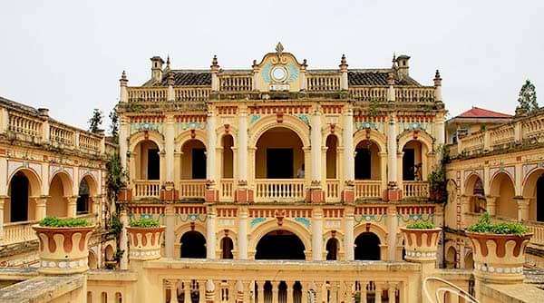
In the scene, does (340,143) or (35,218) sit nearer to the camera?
(35,218)

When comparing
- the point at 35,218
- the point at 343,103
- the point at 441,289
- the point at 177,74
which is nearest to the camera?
the point at 441,289

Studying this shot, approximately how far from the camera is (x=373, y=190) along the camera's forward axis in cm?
1834

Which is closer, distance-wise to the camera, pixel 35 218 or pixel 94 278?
pixel 94 278

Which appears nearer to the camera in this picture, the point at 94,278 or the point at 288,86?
the point at 94,278

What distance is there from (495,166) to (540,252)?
11.4ft

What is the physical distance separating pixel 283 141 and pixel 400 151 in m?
5.07

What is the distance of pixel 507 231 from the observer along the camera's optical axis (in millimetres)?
5473

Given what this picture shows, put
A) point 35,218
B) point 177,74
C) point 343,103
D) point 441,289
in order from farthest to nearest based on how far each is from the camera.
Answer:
point 177,74, point 343,103, point 35,218, point 441,289

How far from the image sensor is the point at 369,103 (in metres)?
18.2

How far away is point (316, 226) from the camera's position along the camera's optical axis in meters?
17.0

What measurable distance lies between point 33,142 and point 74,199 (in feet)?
10.8

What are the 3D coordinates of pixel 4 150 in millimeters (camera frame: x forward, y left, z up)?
(11422, 6531, 33)

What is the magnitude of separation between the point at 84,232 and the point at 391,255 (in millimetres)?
14379

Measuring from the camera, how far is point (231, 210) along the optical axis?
17.3 m

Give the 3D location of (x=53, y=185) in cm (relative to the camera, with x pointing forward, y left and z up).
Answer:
(1669, 780, -121)

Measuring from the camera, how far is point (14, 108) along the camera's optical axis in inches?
471

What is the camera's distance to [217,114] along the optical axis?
17.6 meters

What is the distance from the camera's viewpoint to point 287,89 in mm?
17578

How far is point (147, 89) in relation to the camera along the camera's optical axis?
62.3 feet

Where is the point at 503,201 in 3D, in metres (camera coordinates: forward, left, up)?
(16.31, -8.06, -1.75)

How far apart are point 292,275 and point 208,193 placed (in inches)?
447

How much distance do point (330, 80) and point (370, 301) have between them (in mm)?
8020
